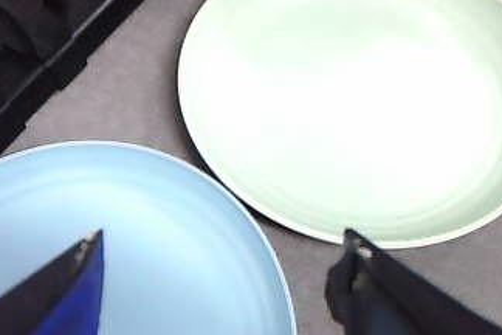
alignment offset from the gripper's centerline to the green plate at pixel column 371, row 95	right by 8 cm and down by 6 cm
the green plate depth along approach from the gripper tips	26 cm
